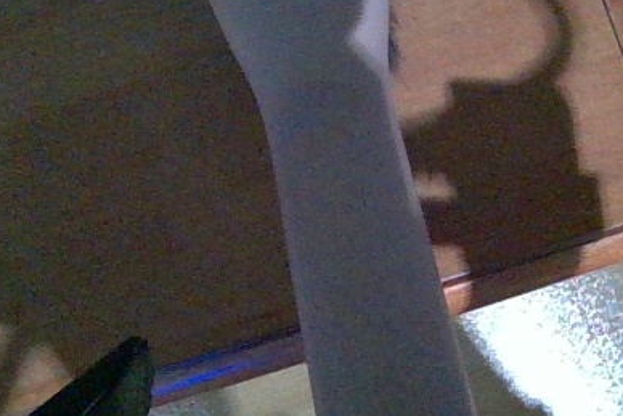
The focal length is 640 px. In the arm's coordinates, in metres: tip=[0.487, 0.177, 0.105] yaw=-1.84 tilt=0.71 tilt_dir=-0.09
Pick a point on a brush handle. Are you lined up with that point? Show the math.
Brush handle: pixel (357, 277)
Where the gripper would land if it went straight down: (405, 363)
Gap right in the image ≈ -0.007 m
Gap up in the image ≈ 0.014 m
Image right, in the arm's axes = (cos(yaw), sin(yaw)) = (cos(-1.84), sin(-1.84)) = (-0.266, -0.964)
Image up, in the arm's axes = (-sin(yaw), cos(yaw)) = (0.964, -0.266)
Move = gap right × image right + gap up × image up = -0.007 × (-0.266, -0.964) + 0.014 × (0.964, -0.266) = (0.015, 0.003) m
Goal = tip + move = (0.487, 0.177) + (0.015, 0.003) = (0.502, 0.180) m
Length of the move = √(0.015² + 0.003²) = 0.015 m
Lined up (within 0.02 m)? 0.015 < 0.02, so yes
